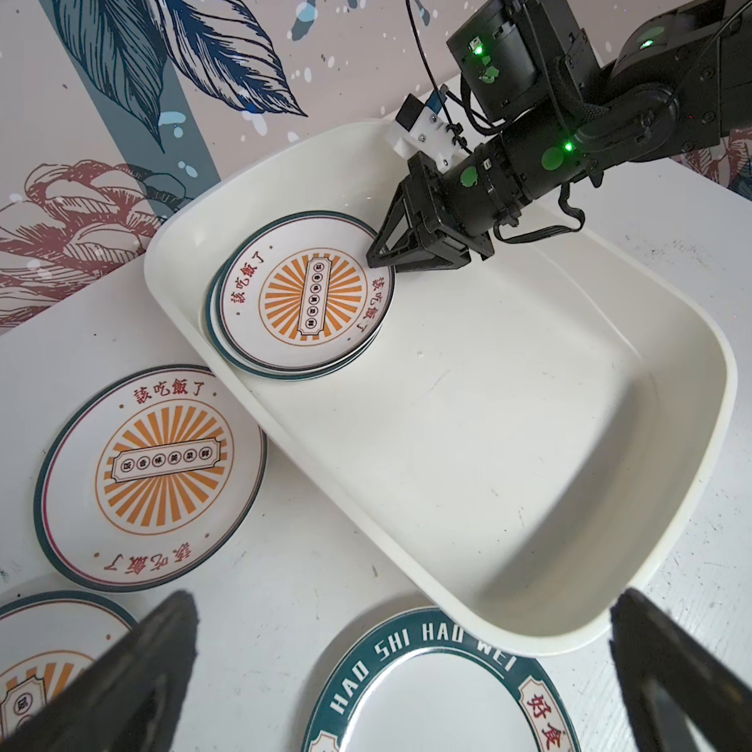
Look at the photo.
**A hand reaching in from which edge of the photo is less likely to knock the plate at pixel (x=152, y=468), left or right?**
Right

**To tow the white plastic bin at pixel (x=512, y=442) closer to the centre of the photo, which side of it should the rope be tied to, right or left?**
Left

